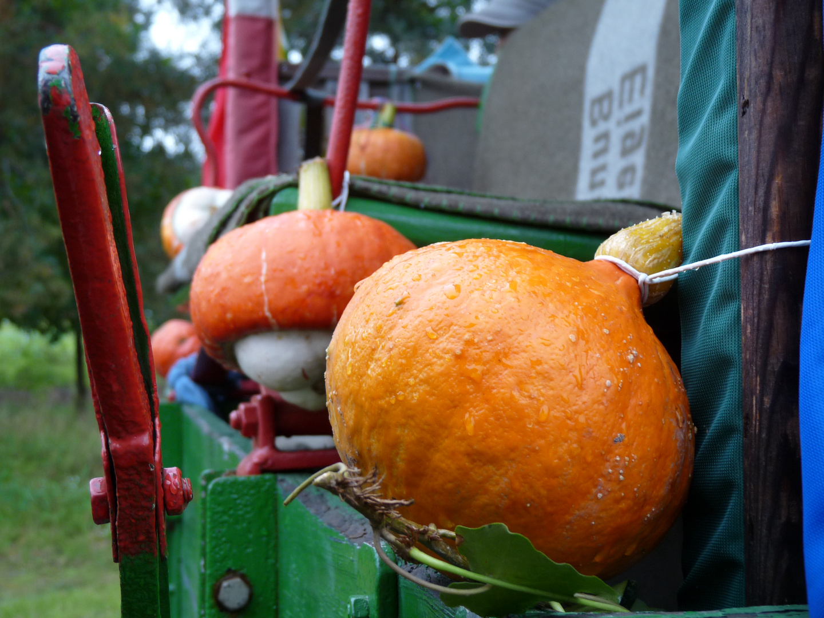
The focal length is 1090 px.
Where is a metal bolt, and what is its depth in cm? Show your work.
Pixel: (175, 491)
Edges: (174, 468), (177, 514)
Span in the image = sqrt((177 - 174)^2 + (514 - 468)^2) = 46 px
Actual span: about 2.6 cm
Distance = focal length * actual span / span in the image = 1090 * 2.6 / 46 = 61.6 cm
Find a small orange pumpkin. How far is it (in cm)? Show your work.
Pixel: (387, 151)
Edges: (352, 139), (425, 164)
Span in the image = sqrt((425 - 352)^2 + (164 - 139)^2) = 77 px
Actual span: about 12.9 cm
Distance = focal length * actual span / span in the image = 1090 * 12.9 / 77 = 182.6 cm
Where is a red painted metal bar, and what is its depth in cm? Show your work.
Pixel: (100, 301)
Edges: (55, 45), (146, 552)
Span in the image = sqrt((146 - 55)^2 + (552 - 45)^2) = 515 px
Actual span: about 25.2 cm
Distance = focal length * actual span / span in the image = 1090 * 25.2 / 515 = 53.3 cm
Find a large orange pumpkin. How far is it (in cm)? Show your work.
Pixel: (514, 398)
Edges: (348, 306), (685, 494)
Span in the image = sqrt((685 - 348)^2 + (494 - 306)^2) = 386 px
Actual span: about 21.0 cm
Distance = focal length * actual span / span in the image = 1090 * 21.0 / 386 = 59.3 cm
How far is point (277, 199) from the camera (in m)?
0.989
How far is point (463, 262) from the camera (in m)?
0.628
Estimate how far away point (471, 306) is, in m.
0.600
